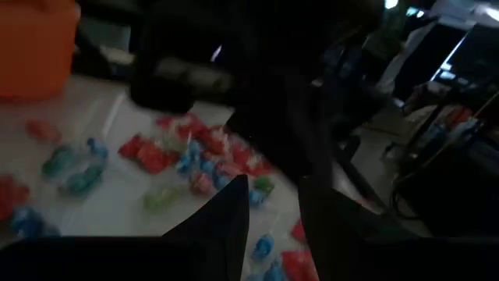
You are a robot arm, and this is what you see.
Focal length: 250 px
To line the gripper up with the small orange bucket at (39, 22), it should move 281 mm left and 85 mm up.
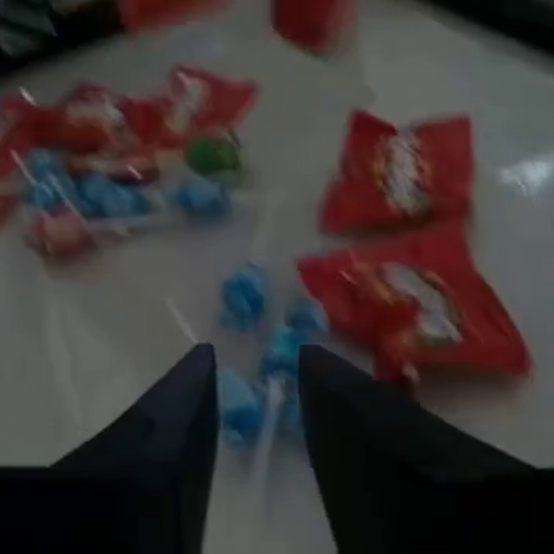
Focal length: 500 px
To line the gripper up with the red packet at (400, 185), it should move 81 mm right and 12 mm up.
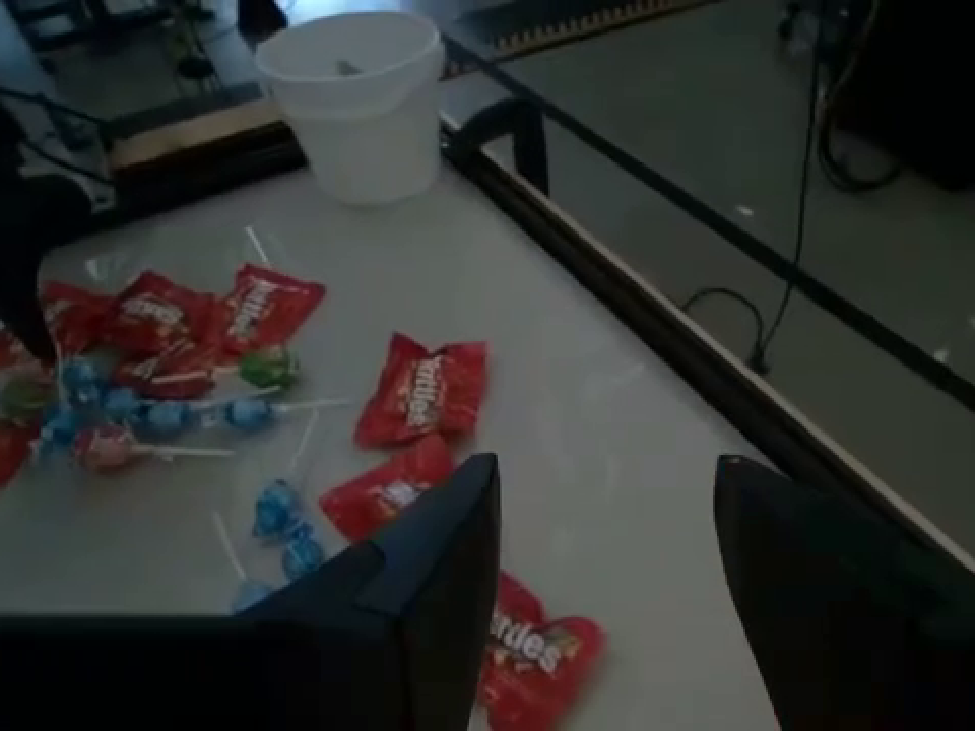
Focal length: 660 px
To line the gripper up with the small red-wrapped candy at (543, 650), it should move 15 mm left and 160 mm down.
